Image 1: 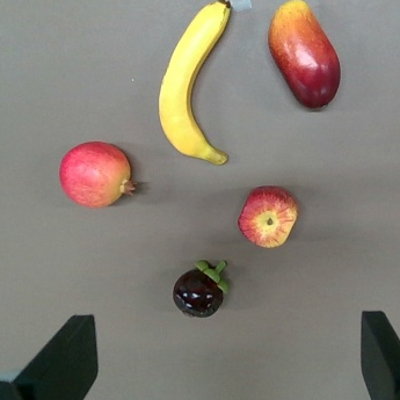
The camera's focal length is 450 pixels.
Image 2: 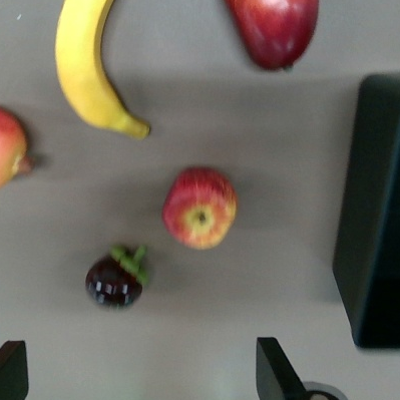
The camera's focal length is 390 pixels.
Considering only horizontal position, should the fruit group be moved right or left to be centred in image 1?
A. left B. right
A.

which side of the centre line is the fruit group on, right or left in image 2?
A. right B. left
B.

